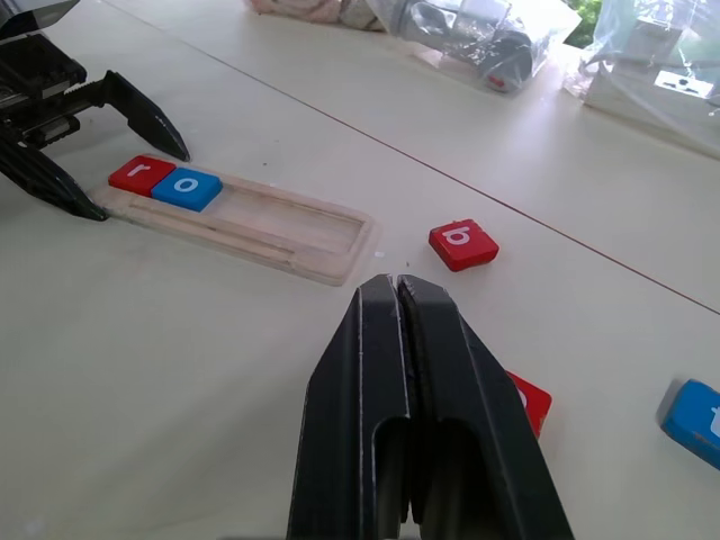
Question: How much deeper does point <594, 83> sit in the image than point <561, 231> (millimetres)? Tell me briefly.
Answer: Point <594, 83> is farther by 130mm.

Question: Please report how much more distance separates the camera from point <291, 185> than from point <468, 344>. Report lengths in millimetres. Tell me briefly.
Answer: 221mm more distance.

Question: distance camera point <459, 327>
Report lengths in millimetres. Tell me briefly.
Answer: About 73mm.

